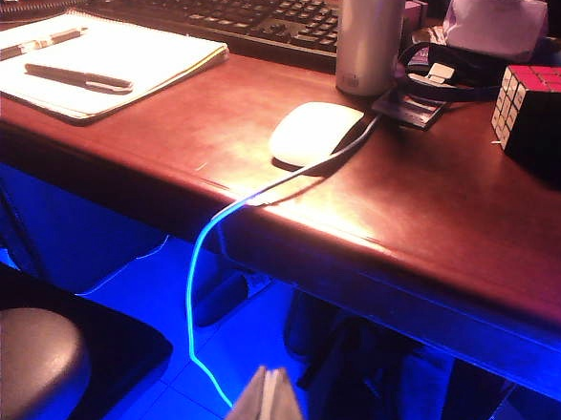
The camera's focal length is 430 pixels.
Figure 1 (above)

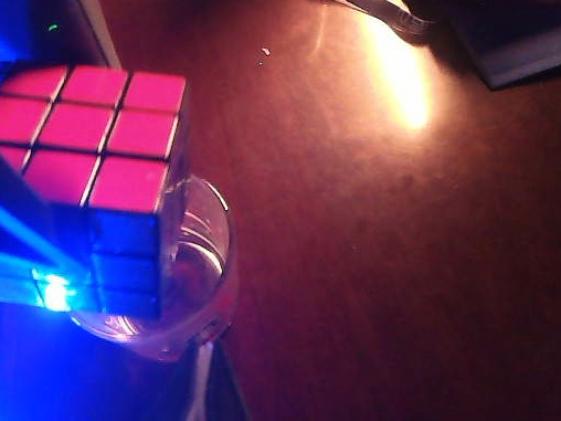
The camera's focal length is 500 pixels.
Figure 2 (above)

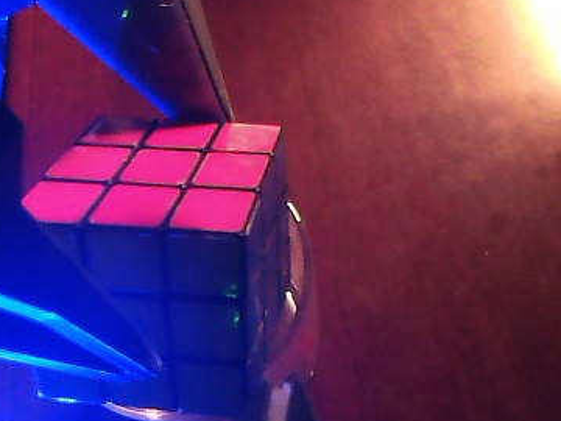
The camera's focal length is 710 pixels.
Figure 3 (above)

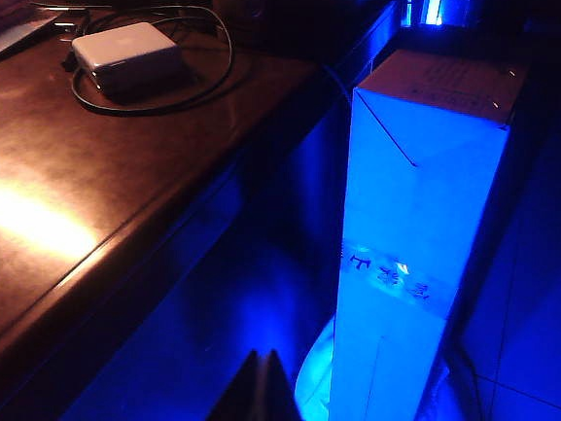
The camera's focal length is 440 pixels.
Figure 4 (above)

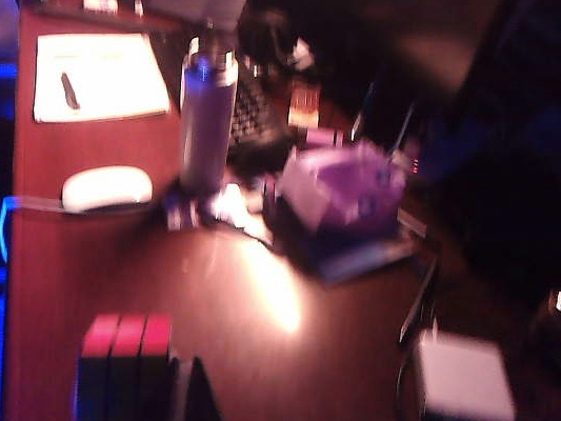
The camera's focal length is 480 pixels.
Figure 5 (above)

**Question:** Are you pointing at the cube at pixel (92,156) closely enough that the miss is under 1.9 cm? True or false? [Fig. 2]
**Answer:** False

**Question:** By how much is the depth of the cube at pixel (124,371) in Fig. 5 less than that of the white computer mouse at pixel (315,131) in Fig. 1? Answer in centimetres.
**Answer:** 6.1 cm

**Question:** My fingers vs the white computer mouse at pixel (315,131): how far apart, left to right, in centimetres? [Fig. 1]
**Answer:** Right 0.7 cm

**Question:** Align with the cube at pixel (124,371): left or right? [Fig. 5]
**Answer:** Left

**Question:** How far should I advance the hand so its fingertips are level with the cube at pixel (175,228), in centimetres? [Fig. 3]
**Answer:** ~6.5 cm

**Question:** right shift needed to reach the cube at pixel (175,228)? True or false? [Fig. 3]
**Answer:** False

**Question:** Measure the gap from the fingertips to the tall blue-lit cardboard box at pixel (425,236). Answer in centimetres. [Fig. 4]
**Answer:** ~30.6 cm

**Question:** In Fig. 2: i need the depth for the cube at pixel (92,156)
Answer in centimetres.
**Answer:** ~14.2 cm

